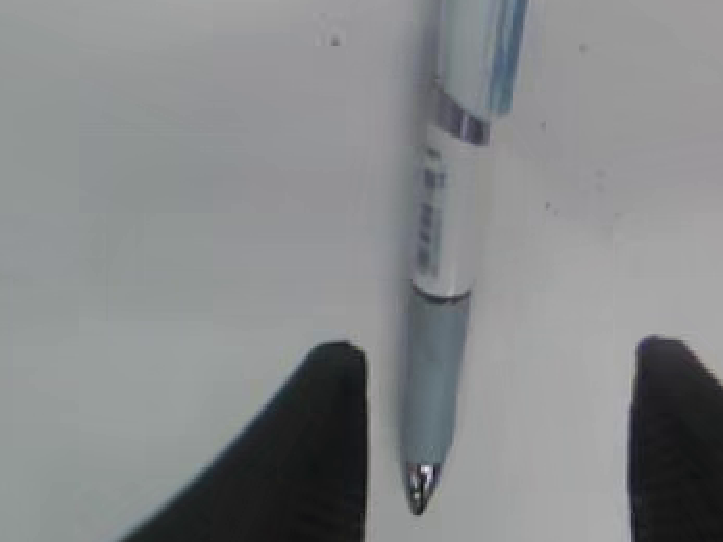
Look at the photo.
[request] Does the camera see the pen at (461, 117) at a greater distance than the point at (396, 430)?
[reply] no
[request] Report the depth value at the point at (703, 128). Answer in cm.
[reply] Somewhere near 18.2cm.
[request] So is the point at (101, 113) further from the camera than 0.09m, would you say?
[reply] yes
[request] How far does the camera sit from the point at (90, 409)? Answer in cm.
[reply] About 22.6cm.
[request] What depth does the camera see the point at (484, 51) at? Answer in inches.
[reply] Its depth is about 6.8in.
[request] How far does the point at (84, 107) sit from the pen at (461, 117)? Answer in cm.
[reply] About 6.9cm, straight-line.
